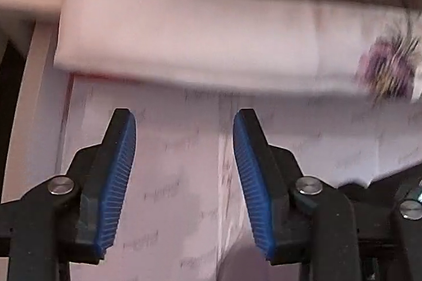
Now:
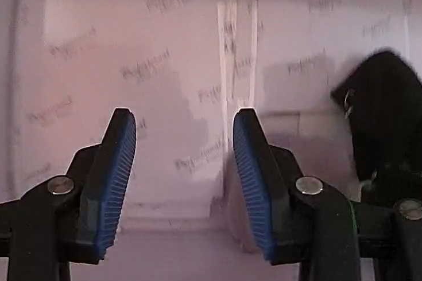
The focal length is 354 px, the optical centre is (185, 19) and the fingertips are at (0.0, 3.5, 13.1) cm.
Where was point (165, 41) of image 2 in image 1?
[177, 173]
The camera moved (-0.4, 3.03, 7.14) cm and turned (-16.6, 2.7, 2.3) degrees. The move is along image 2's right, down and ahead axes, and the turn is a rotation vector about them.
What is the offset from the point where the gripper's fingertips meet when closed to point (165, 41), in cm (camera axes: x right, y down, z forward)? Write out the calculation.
In image 1: (177, 173)
Lens distortion: too large to triangulate
Estimated depth ~ 22.1 cm
Right of the camera = (x - centre x) * depth / focal length = (165 - 185) * 22.1 / 354 = -1.2 cm
Down from the camera = (y - centre y) * depth / focal length = (41 - 19) * 22.1 / 354 = 1.4 cm
From the fingertips = (right, down, depth) - fingertips = (-1.2, 1.4, 22.1) - (0.0, 3.5, 13.1) = (-1.2, -2.1, 9.0) cm
Between the fingers? no
